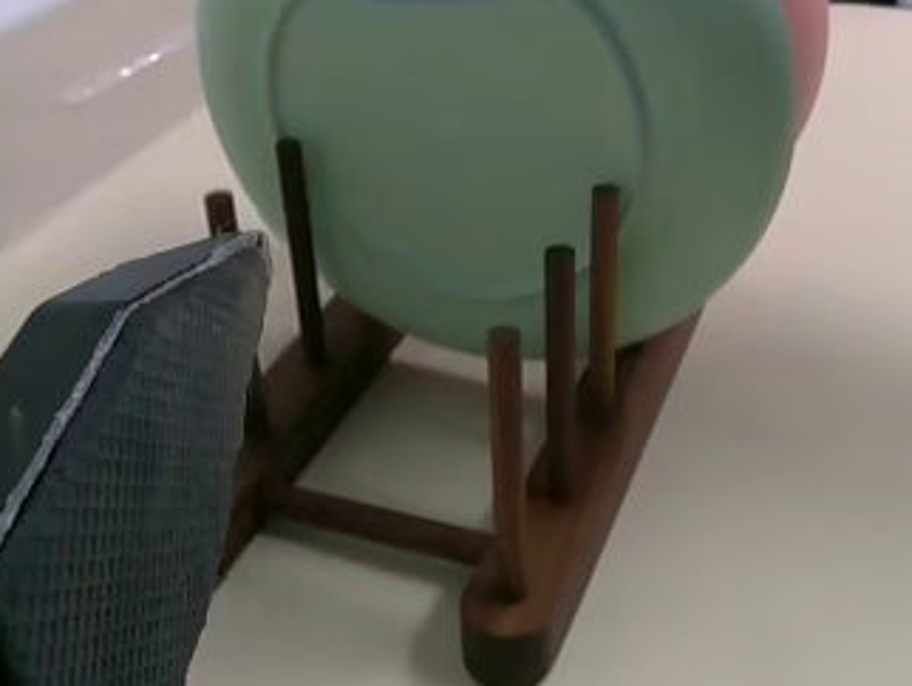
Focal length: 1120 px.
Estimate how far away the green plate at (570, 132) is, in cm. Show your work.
True size: about 17.2 cm
Edge pixels: (236, 172), (790, 106)
Size in the image = sqrt((790 - 236)^2 + (172 - 106)^2) = 558 px
Depth = focal length * true size / size in the image = 1120 * 17.2 / 558 = 34.5 cm
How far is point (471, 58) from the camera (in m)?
0.307
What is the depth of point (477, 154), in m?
0.320
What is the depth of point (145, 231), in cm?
48.5
